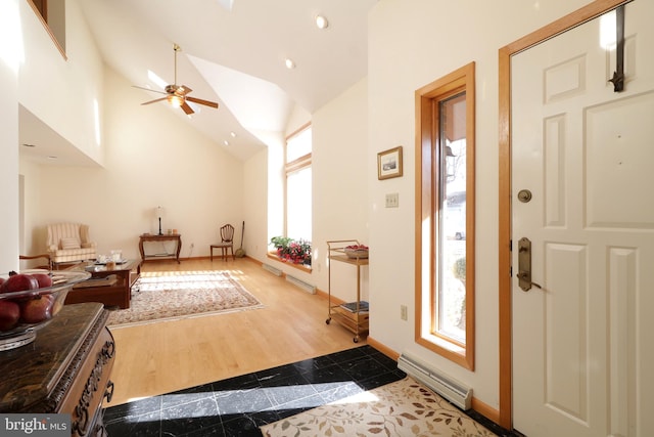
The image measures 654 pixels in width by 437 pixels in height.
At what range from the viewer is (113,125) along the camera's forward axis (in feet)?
23.3

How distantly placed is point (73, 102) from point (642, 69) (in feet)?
19.6

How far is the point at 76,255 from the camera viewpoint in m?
5.97

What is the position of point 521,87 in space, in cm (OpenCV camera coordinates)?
(102, -69, 161)

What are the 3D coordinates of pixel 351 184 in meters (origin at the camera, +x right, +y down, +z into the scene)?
(0.30, -0.42, 3.79)

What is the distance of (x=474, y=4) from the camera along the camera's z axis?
184 centimetres

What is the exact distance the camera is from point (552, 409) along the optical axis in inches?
59.2

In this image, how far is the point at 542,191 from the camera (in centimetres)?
153

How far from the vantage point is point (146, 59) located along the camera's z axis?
17.8 feet

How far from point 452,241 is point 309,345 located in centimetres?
158

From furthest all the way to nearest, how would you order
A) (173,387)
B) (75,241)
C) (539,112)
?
(75,241) > (173,387) > (539,112)

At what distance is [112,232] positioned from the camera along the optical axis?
726cm

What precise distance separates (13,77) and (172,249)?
6.81 m

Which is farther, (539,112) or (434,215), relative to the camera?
(434,215)

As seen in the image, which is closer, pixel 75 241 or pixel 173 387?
pixel 173 387

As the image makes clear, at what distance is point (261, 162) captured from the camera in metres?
7.13

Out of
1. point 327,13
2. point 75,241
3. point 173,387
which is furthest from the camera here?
point 75,241

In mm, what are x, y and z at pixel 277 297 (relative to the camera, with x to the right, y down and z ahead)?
(-721, 1145, 4469)

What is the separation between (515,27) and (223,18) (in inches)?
121

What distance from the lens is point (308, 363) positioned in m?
2.47

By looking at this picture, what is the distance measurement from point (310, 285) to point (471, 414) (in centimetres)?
317

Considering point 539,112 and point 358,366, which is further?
point 358,366

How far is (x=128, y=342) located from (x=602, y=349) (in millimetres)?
3484
